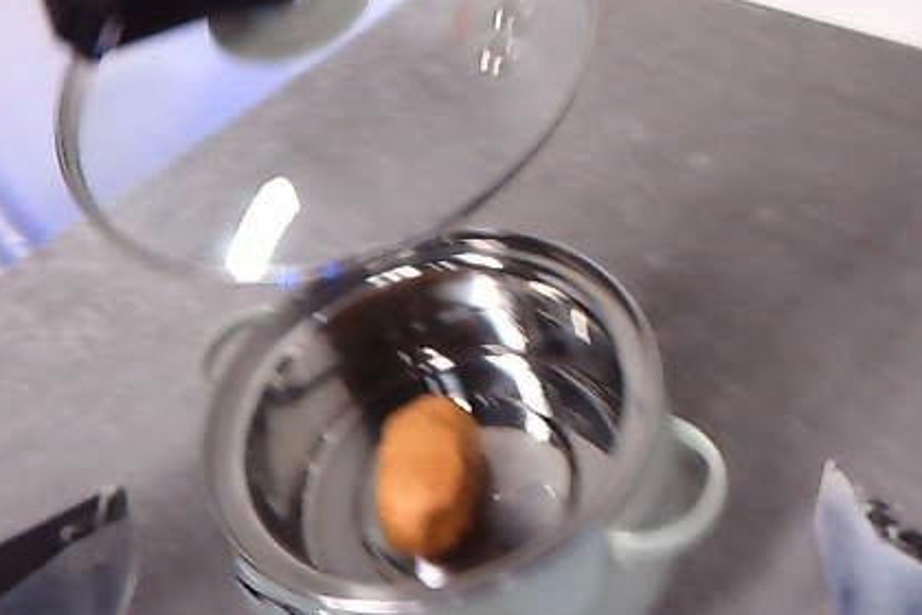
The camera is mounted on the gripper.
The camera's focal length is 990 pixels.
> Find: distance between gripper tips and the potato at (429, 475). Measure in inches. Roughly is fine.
It measures 15 inches.
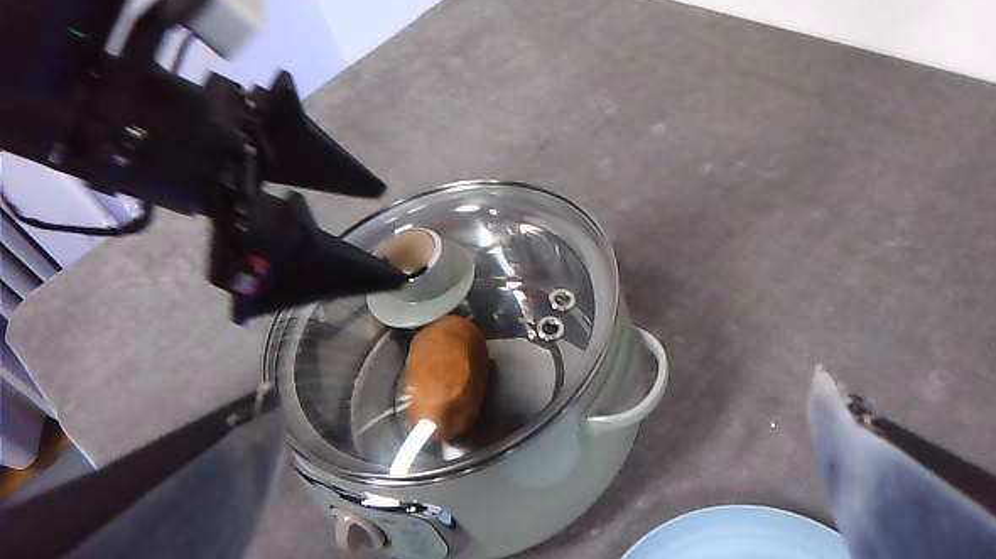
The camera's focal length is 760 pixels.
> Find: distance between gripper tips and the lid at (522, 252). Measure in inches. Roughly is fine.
It measures 17 inches.
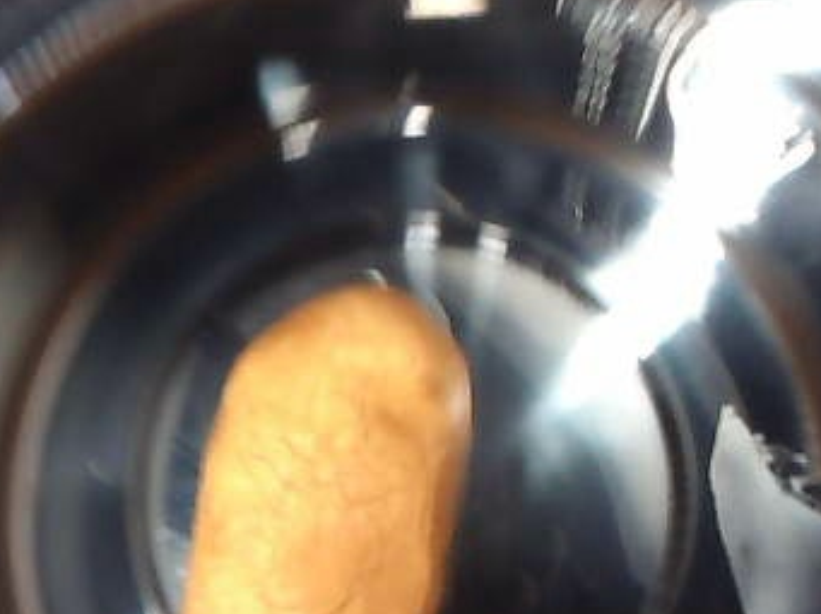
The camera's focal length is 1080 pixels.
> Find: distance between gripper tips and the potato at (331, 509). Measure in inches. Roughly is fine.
It measures 3 inches.
